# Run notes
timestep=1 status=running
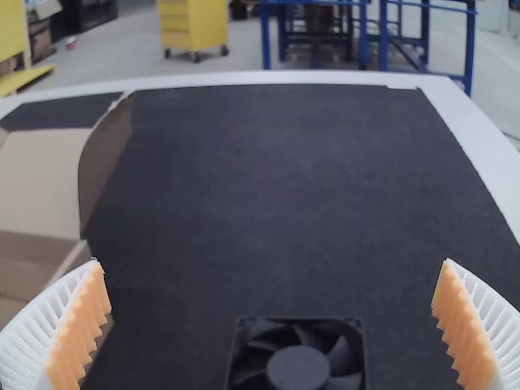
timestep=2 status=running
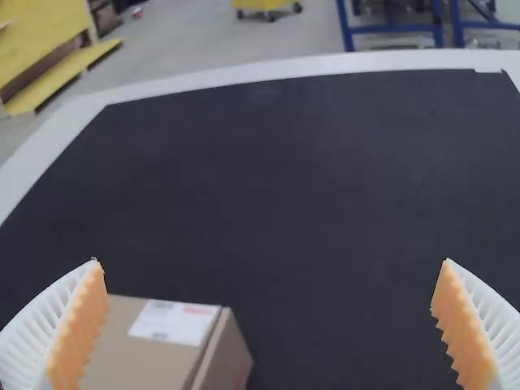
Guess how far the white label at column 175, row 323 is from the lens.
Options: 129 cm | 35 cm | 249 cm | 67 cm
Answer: 35 cm
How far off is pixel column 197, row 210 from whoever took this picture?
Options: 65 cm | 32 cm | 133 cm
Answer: 65 cm
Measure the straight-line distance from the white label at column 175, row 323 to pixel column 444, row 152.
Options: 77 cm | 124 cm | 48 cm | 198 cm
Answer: 48 cm
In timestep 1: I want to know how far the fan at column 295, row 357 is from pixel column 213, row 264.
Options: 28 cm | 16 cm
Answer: 16 cm
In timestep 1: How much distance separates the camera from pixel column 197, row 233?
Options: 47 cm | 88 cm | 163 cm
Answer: 47 cm
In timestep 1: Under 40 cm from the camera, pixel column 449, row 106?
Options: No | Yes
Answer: No
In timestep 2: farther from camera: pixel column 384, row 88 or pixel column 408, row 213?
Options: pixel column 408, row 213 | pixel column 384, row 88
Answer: pixel column 384, row 88
